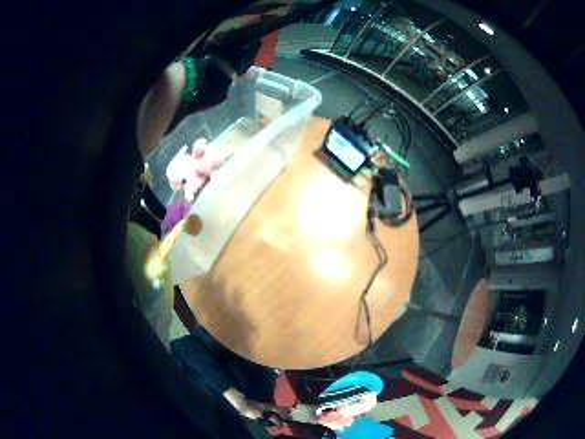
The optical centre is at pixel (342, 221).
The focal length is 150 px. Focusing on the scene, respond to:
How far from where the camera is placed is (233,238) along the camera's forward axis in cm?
27.3

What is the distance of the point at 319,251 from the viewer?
0.340 metres

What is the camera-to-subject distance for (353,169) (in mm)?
388

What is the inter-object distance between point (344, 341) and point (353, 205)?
362mm

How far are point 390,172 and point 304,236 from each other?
0.306 m

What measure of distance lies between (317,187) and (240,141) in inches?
11.23

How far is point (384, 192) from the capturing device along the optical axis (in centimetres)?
40.5

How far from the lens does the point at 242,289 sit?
25.6 cm

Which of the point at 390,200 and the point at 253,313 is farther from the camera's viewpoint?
the point at 390,200

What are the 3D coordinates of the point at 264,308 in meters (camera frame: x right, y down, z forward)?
(-0.172, 0.190, 0.262)

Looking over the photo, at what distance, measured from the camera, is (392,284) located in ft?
1.275

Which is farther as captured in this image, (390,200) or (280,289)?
(390,200)

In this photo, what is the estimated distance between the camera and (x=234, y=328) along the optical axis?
0.725 ft

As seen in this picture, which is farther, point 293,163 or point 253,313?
point 293,163

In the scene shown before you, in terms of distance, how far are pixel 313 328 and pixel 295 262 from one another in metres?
0.163

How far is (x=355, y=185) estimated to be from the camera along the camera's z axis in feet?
1.389

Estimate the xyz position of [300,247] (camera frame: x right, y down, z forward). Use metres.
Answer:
(-0.095, 0.060, 0.328)

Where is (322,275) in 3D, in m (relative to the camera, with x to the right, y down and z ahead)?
(-0.046, 0.123, 0.328)

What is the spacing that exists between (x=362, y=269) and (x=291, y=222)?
0.211 metres

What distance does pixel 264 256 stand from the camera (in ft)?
0.962

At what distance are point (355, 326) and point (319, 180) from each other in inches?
15.59
